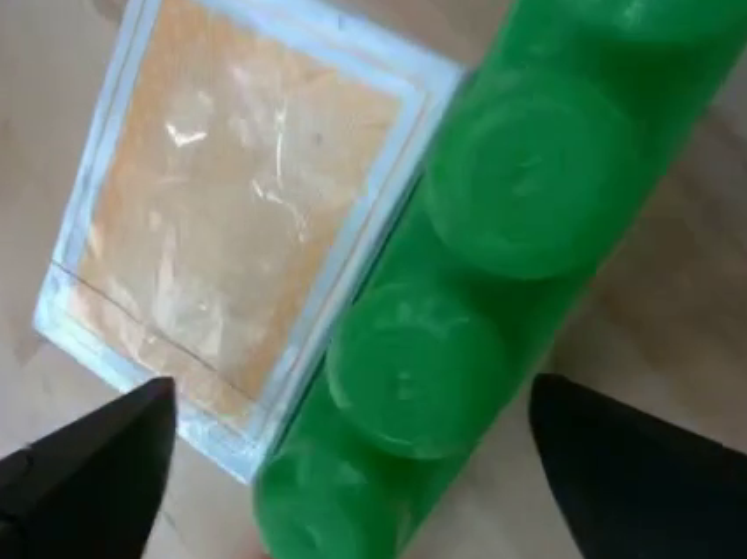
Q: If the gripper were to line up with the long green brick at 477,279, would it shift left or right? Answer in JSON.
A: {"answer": "right"}
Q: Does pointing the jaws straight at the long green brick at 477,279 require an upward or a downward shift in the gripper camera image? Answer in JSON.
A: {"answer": "up"}
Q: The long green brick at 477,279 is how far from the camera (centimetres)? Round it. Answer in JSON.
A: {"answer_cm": 8}
